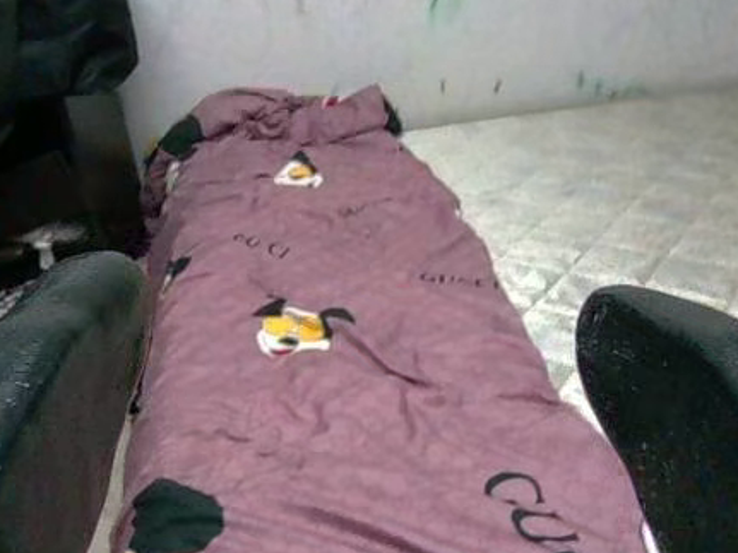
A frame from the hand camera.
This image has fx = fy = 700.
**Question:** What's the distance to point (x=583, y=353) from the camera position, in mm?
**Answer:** 105 mm

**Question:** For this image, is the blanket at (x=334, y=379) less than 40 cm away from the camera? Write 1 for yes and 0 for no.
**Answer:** 0

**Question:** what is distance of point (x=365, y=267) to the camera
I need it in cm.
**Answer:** 90.1 cm

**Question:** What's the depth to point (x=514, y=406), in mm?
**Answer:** 639 mm

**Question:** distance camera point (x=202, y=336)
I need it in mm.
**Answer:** 798 mm

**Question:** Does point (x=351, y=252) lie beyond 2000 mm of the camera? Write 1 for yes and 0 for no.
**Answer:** 0

